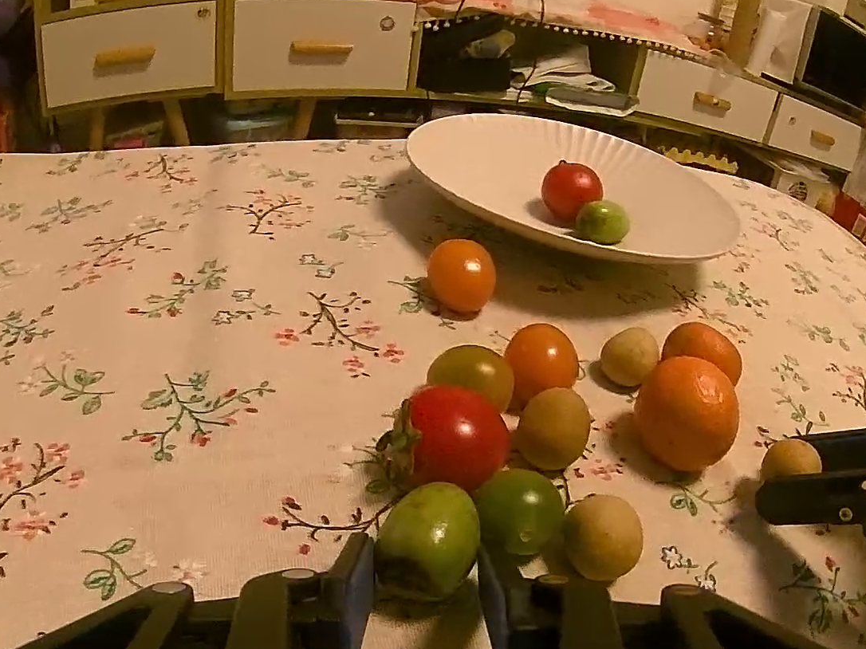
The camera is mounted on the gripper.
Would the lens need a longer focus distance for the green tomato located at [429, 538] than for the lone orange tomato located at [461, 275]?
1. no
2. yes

1. no

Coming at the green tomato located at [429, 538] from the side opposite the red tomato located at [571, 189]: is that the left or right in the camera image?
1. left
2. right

1. left

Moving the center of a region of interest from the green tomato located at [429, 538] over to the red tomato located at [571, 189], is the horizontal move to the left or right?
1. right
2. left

1. right

